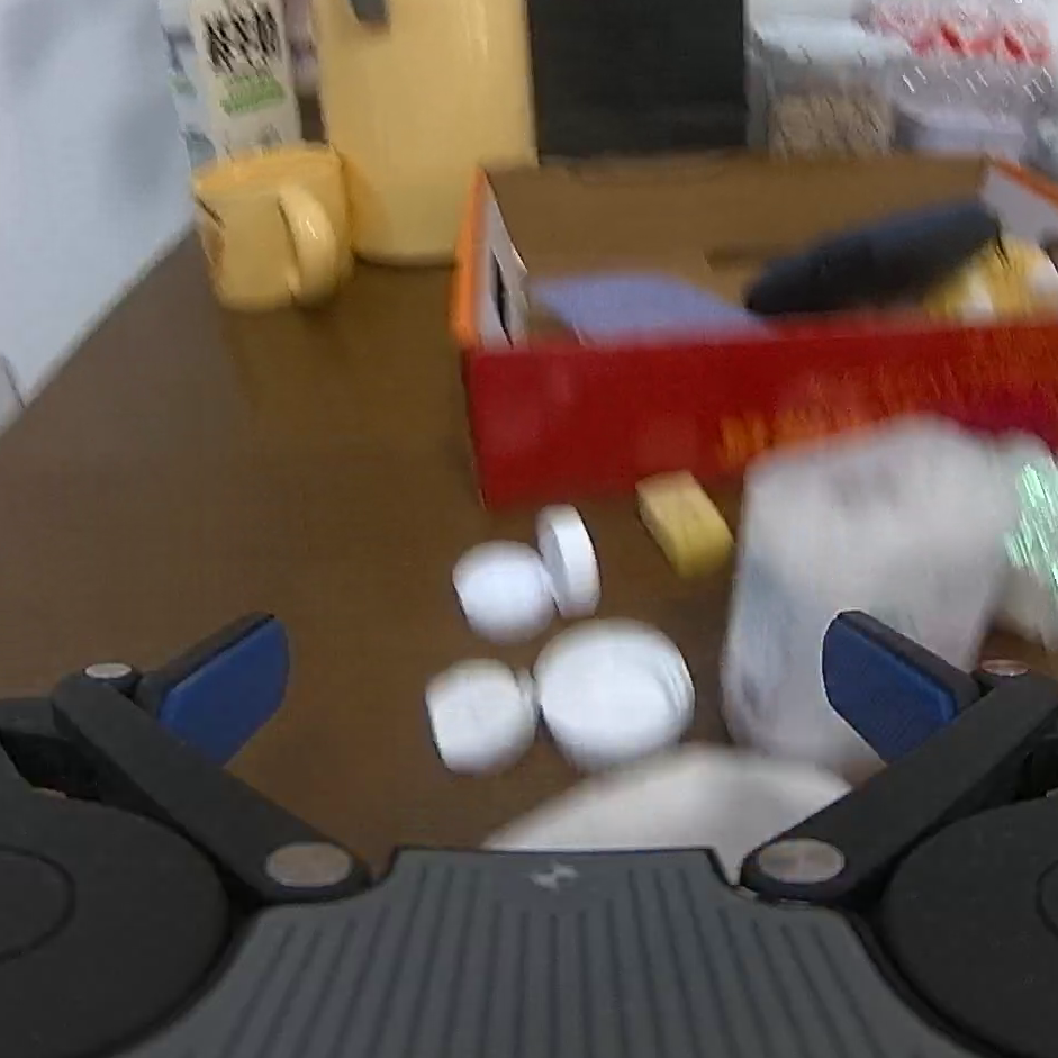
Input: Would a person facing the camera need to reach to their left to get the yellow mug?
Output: no
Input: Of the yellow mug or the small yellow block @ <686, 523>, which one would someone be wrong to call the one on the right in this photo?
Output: the yellow mug
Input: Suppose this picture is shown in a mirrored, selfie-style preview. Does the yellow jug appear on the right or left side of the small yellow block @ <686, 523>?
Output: right
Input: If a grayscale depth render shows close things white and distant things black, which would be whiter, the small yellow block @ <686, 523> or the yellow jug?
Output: the small yellow block
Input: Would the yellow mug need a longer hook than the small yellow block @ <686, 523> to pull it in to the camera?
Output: yes
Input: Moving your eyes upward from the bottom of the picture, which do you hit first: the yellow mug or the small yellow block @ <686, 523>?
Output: the small yellow block
